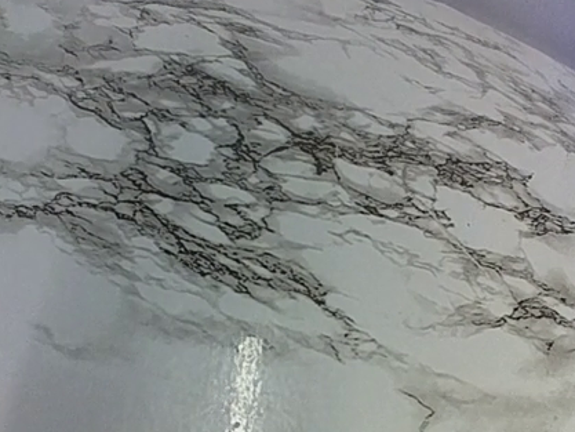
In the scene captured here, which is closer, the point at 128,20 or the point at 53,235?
the point at 53,235

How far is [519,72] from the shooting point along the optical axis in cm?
41.1

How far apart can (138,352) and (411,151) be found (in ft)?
0.612

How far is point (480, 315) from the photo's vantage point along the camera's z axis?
0.197m

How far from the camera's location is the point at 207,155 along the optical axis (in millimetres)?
212

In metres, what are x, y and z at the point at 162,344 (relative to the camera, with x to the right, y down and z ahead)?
(-0.043, 0.043, 0.150)

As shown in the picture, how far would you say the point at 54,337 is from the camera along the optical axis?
0.458ft

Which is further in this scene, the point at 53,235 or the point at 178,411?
the point at 53,235

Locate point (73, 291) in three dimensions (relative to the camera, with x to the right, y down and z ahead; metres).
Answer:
(-0.076, 0.026, 0.152)

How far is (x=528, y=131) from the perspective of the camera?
0.332m

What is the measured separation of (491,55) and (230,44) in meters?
0.276

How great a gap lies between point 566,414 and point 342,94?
0.217m

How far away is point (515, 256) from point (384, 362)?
11.1 cm

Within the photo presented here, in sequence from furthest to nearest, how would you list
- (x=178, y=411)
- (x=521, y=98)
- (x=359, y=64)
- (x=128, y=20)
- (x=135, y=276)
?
(x=521, y=98) > (x=359, y=64) > (x=128, y=20) > (x=135, y=276) > (x=178, y=411)

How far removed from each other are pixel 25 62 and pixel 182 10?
11.7cm

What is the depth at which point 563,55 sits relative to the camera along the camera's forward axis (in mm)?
525

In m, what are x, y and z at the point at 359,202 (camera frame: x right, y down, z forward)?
(0.034, -0.007, 0.221)

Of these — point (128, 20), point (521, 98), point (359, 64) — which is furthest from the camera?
point (521, 98)

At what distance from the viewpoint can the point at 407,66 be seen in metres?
0.332

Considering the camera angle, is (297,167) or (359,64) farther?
(359,64)

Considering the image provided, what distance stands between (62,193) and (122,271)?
0.147ft

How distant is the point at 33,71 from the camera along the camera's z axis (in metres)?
0.218

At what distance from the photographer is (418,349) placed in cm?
17.7
